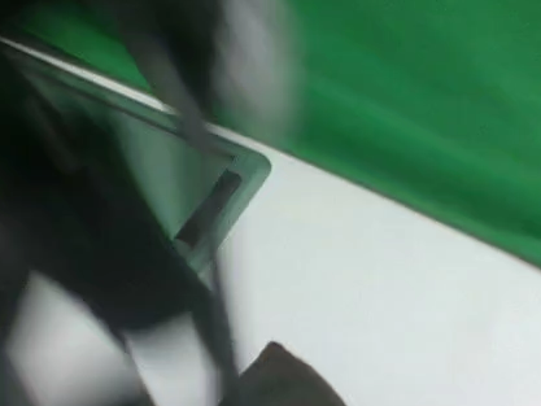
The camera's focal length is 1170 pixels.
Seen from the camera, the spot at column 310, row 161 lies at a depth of 26.0 inches.
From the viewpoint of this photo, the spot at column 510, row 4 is 21.9 inches away.
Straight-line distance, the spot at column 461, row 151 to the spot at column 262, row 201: 4.3 inches.
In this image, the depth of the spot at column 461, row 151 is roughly 24.7 inches.
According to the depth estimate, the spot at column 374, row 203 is 25.5 inches from the camera.
